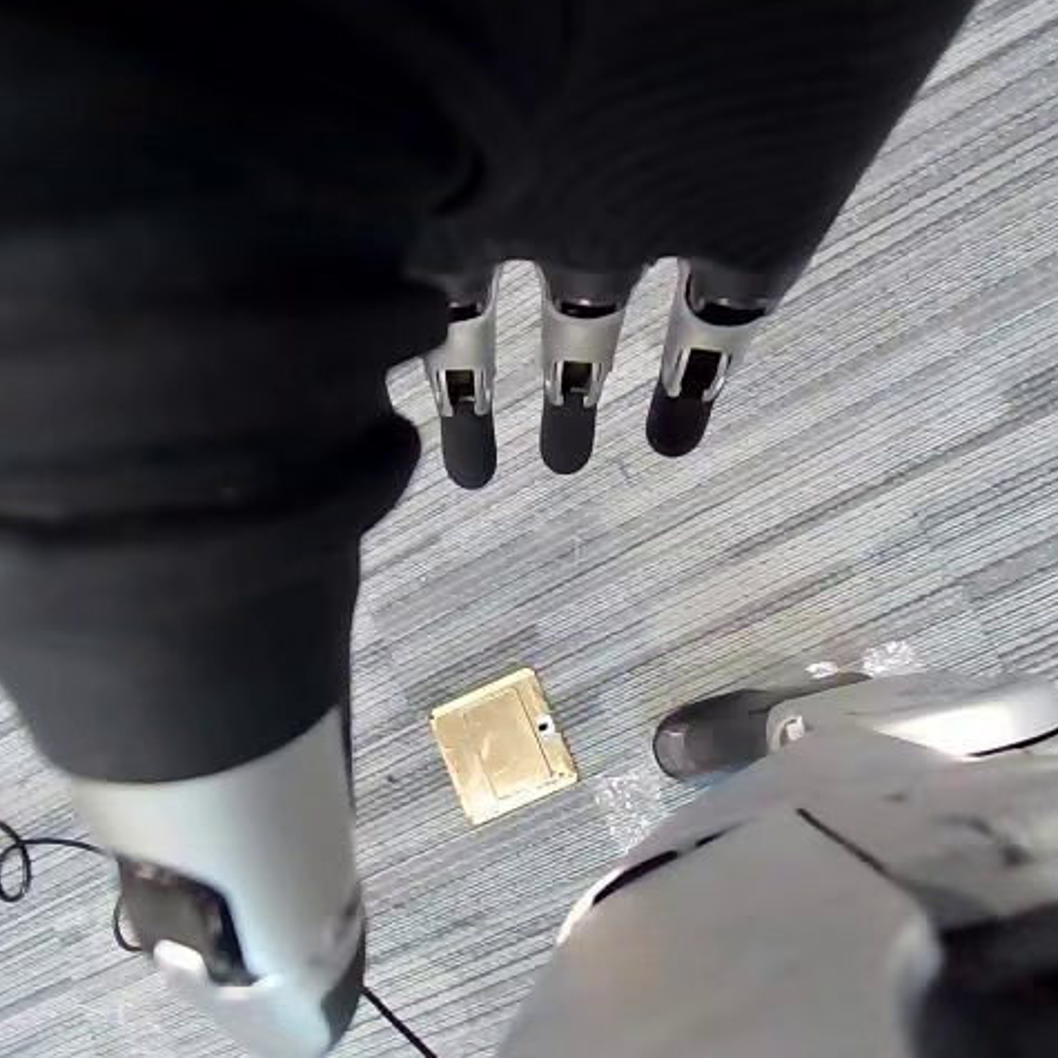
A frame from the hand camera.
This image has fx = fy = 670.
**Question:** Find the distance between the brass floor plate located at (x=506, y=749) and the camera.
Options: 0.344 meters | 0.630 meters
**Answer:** 0.630 meters

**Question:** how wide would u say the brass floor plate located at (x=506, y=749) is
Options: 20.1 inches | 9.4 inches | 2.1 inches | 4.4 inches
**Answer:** 4.4 inches

